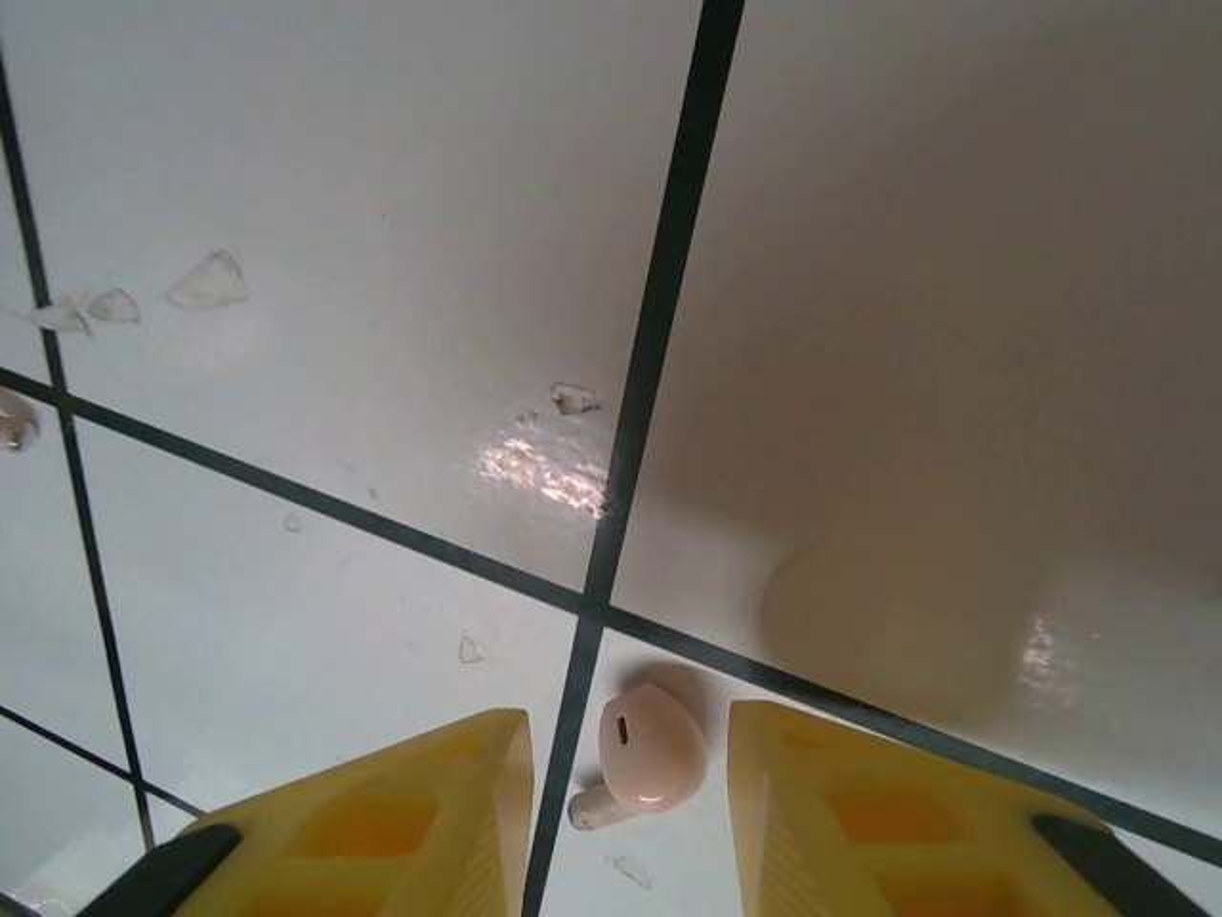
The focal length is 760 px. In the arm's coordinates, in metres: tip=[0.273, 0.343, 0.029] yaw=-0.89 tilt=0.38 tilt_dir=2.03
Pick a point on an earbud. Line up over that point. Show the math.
Earbud: pixel (652, 744)
Spot straight below the gripper: (663, 676)
Gap right in the image: about -0.001 m
Gap up in the image: about -0.009 m
Image right, in the arm's axes = (cos(yaw), sin(yaw)) = (cos(-0.89), sin(-0.89)) = (0.629, -0.777)
Image up, in the arm's axes = (-sin(yaw), cos(yaw)) = (0.777, 0.629)
Move = gap right * image right + gap up * image up = -0.001 * (0.629, -0.777) + (-0.009) * (0.777, 0.629) = (-0.008, -0.005) m
New position = tip + move = (0.273, 0.343) + (-0.008, -0.005) = (0.265, 0.338) m
Distance to move = sqrt((-0.008)^2 + (-0.005)^2) = 0.009 m
Lined up before moving (within 0.02 m)? 0.009 < 0.02, so yes
